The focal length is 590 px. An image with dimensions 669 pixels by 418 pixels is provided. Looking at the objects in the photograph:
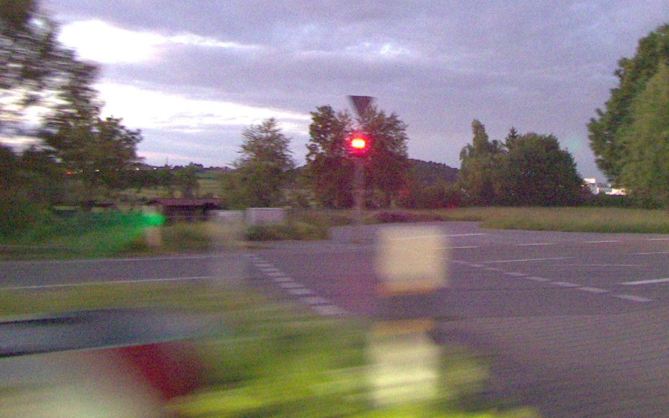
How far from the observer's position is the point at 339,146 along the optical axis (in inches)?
3126

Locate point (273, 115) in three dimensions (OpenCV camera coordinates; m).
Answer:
(-7.39, -11.12, 74.46)

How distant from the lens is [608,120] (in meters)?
35.1

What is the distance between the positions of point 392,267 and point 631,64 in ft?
102

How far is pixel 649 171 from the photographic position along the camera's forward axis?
29397 millimetres

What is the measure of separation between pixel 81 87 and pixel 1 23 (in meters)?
2.48

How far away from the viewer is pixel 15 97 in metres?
17.1

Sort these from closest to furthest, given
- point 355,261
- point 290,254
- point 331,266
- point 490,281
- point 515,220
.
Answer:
point 490,281 → point 331,266 → point 355,261 → point 290,254 → point 515,220

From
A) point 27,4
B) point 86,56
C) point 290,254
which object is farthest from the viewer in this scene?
point 86,56

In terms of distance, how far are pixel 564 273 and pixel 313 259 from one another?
5.18m

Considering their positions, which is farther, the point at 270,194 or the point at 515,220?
the point at 270,194

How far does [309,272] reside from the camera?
10621mm

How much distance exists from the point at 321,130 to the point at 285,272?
69.0m

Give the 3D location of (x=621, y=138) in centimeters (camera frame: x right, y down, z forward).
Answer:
(1722, -403, 3383)

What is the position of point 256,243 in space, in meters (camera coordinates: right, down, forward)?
(-1.97, 0.84, 15.72)

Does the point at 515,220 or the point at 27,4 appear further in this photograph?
the point at 515,220

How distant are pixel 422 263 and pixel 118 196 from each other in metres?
61.9

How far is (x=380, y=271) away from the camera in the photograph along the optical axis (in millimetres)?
10688

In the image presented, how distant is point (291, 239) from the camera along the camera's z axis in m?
18.1

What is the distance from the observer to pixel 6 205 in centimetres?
1609

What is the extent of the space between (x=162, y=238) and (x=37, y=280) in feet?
21.2

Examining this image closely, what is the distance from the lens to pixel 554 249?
15504 millimetres
